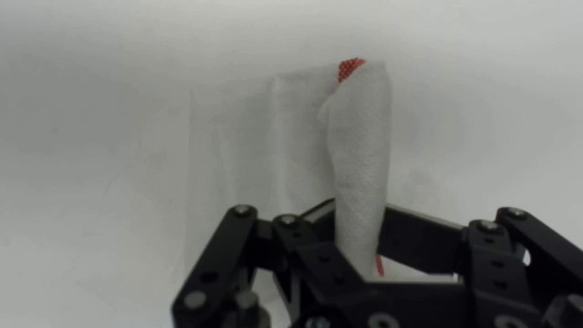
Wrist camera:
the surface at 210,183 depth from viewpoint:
24 cm
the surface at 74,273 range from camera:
24 cm
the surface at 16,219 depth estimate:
23 cm
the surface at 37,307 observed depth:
24 cm
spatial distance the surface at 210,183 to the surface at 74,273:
12 cm
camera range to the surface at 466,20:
25 cm
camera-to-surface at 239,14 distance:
23 cm
